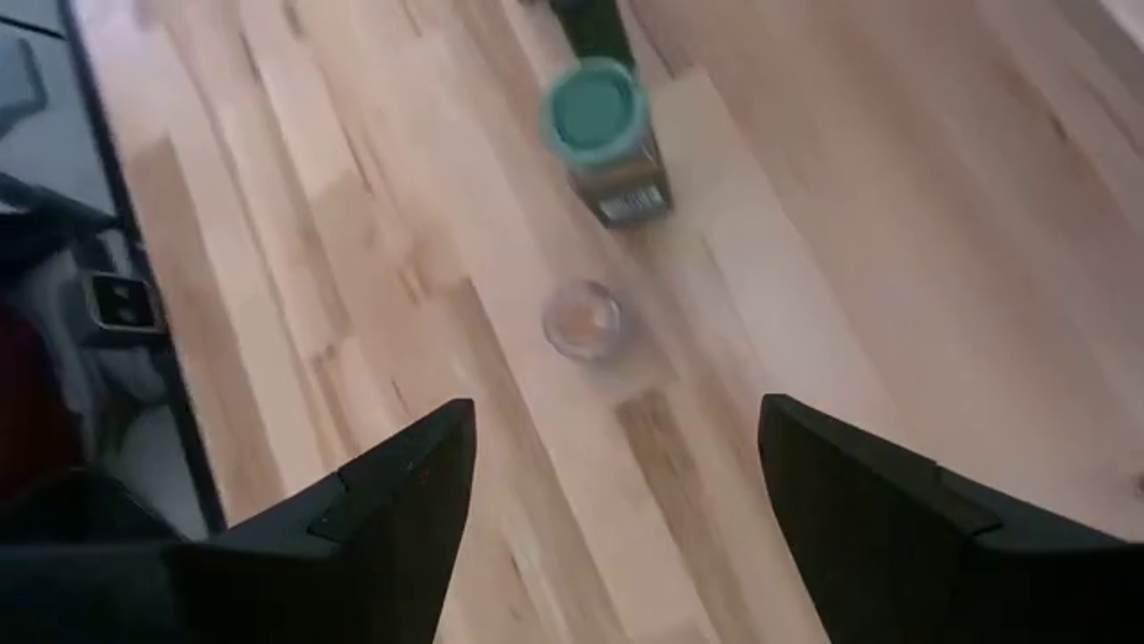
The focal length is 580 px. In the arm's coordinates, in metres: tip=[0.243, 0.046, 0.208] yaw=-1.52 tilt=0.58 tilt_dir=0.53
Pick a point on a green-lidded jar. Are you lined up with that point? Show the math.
Green-lidded jar: at (597, 110)
Where the gripper would land: (702, 413)
Error right in the picture ≈ -0.031 m
Error up in the picture ≈ 0.122 m
Picture right, in the arm's axes = (cos(yaw), sin(yaw)) = (cos(-1.52), sin(-1.52)) = (0.051, -0.999)
Picture up, in the arm's axes = (-sin(yaw), cos(yaw)) = (0.999, 0.051)
Move = error right × picture right + error up × picture up = -0.031 × (0.051, -0.999) + 0.122 × (0.999, 0.051) = (0.120, 0.037) m
Goal = tip + move = (0.243, 0.046) + (0.120, 0.037) = (0.363, 0.083) m
Distance to move = √(0.120² + 0.037²) = 0.126 m
Lined up (within 0.02 m)? 0.126 ≥ 0.02, so no
